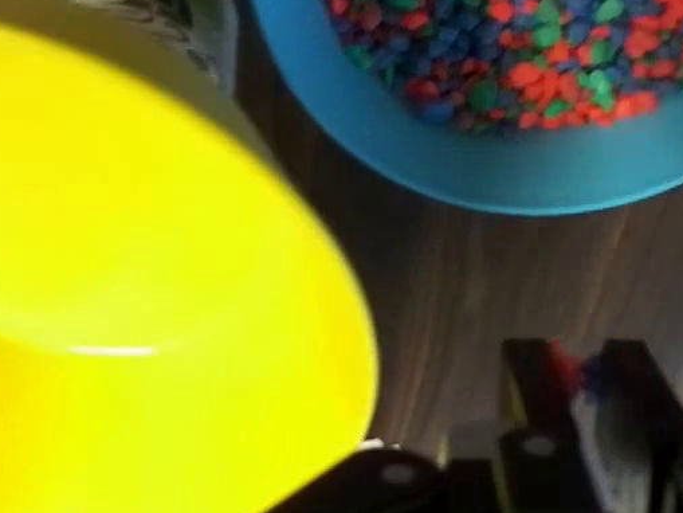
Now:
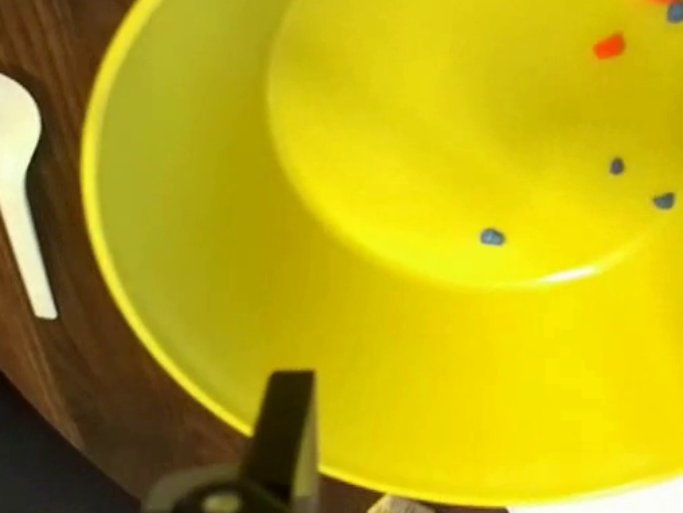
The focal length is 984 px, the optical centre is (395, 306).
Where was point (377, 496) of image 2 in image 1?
hidden
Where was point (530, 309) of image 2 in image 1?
[117, 376]
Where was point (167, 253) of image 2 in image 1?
out of view
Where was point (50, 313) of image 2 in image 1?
out of view
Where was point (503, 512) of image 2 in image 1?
out of view
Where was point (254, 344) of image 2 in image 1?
out of view
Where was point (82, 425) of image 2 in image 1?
out of view
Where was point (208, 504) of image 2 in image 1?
on the gripper
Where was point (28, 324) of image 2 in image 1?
out of view
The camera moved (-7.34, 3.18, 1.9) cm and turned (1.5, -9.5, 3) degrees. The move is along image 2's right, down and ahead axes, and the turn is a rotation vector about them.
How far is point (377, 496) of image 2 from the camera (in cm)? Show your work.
In image 1: hidden, so can't triangulate
Depth ~ 57.3 cm
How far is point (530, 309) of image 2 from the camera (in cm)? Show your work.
In image 1: (117, 376)
Lens distortion: small
Corrected for the turn = (117, 376) rotated by (-1.5, 9.5, -3) degrees = (291, 409)
Parallax in x = 291 - 530 = -239 px
Pixels from centre = 291 - 395 = -104 px
Depth = (focal length * move right - pixels from centre * move ahead) / parallax = (984 * (-7.34) - (-104) * 1.9) / (-239) = (-7222.56 - (-197.6)) / (-239) = -7024.96 / (-239) = 29.4 cm
